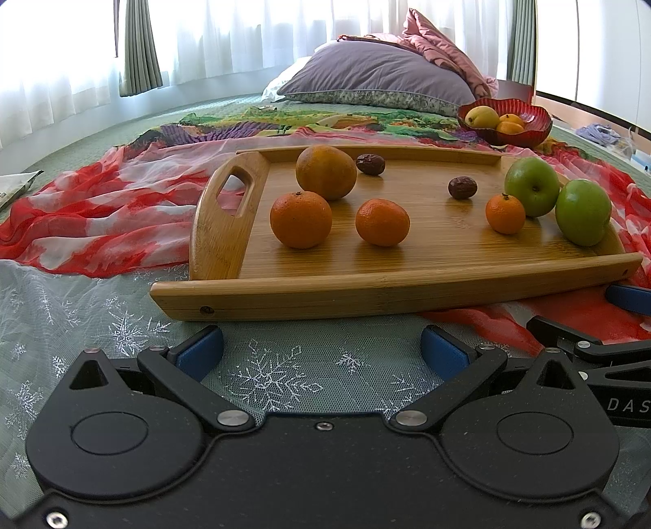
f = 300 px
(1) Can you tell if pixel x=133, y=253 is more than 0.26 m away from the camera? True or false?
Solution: false
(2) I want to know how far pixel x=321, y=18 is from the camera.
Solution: 1.24 m
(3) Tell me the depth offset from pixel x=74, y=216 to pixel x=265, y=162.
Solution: 0.10 m
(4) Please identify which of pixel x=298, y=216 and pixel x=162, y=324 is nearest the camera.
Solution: pixel x=162, y=324
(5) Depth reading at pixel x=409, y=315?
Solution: 0.16 m
